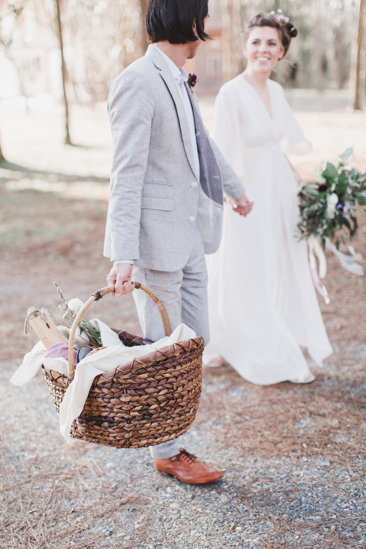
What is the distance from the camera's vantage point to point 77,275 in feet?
19.6

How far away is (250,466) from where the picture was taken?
8.46ft

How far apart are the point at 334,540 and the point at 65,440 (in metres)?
1.60

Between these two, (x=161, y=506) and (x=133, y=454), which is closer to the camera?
(x=161, y=506)

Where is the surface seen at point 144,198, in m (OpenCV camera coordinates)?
(-0.17, -0.33, 2.15)

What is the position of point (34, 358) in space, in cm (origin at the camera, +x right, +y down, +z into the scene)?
(-65, 37, 213)

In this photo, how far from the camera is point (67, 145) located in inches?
563

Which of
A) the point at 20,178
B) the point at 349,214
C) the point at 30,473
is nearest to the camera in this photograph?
the point at 30,473

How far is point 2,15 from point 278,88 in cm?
797

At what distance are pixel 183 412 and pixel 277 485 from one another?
774mm

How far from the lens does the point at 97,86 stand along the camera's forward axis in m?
28.6

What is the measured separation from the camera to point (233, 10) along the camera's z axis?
16.1m

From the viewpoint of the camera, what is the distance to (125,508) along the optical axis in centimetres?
230

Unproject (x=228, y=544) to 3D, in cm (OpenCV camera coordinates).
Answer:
(19, 113, 204)

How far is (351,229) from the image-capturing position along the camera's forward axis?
3316 mm

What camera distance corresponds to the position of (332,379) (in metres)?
3.42

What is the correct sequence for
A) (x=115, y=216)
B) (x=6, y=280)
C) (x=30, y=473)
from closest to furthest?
1. (x=115, y=216)
2. (x=30, y=473)
3. (x=6, y=280)

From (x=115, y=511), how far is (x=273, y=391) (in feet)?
4.68

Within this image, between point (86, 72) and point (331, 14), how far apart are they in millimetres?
14121

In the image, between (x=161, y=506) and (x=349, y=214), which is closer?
(x=161, y=506)

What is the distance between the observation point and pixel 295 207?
346 cm

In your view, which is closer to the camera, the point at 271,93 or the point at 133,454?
the point at 133,454

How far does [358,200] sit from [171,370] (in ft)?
6.47
